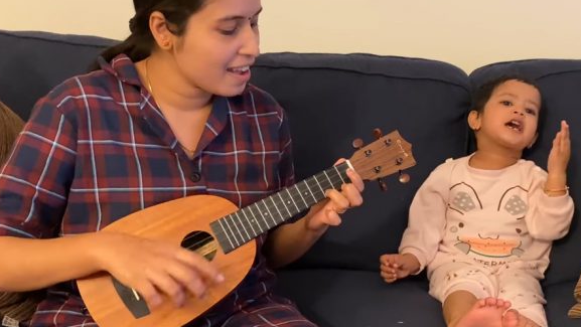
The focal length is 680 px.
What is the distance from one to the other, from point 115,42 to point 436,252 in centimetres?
94

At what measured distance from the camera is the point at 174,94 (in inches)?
52.8

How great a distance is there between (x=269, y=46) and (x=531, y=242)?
99cm

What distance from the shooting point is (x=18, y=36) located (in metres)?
1.70

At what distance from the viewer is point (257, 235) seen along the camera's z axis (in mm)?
1276

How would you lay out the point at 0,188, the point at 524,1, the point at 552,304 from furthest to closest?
the point at 524,1
the point at 552,304
the point at 0,188

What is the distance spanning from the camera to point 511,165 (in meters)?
1.68

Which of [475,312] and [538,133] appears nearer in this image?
[475,312]

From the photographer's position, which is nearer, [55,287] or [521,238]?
[55,287]

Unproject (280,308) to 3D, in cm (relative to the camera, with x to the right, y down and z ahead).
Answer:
(-2, 30, 139)

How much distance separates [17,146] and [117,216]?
0.21 metres

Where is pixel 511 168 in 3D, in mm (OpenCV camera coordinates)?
(550, 13, 1665)

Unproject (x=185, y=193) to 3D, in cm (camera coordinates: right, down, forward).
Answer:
(-20, 6, 130)

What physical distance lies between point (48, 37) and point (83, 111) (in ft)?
1.79

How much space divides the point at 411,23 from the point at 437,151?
513 millimetres

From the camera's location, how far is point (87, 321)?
1.25 meters

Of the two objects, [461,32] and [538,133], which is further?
[461,32]

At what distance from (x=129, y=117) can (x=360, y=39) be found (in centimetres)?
98

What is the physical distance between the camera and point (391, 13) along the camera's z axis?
2043 mm

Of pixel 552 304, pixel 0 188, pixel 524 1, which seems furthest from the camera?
pixel 524 1

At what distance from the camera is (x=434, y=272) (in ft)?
5.38

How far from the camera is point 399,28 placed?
2060 mm

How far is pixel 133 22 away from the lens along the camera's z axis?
1351 mm
